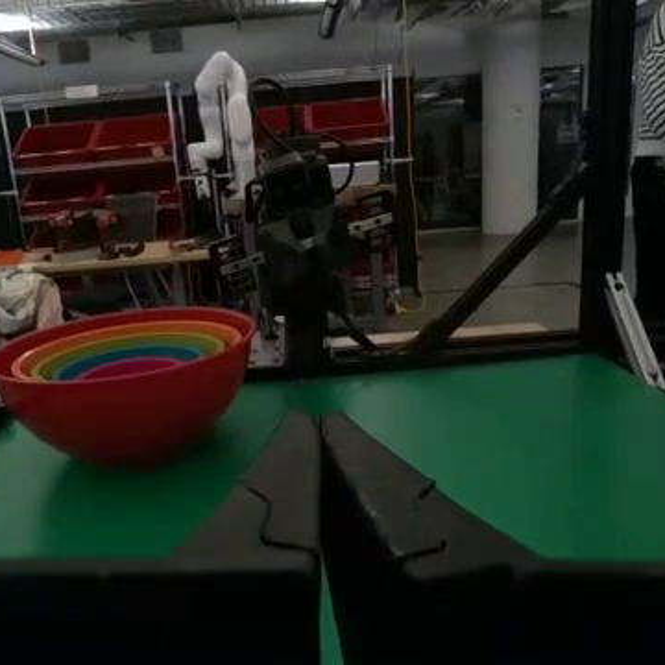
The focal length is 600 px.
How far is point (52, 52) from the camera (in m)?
4.606
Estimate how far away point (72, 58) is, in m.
4.618
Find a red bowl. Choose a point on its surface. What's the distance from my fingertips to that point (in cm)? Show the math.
Where the fingertips would meet: at (332, 442), depth: about 11.0 cm
Red bowl: at (122, 422), depth: about 50.7 cm
Ahead = object depth - fingertip depth = 50.7 - 11.0 = 39.7 cm
Right of the fingertips: about -14.1 cm
Down from the fingertips: about 5.2 cm
Straight-line distance = sqrt(ahead^2 + right^2 + down^2) = sqrt(39.7^2 + (-14.1)^2 + 5.2^2) = 42.4 cm
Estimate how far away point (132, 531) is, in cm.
46.4
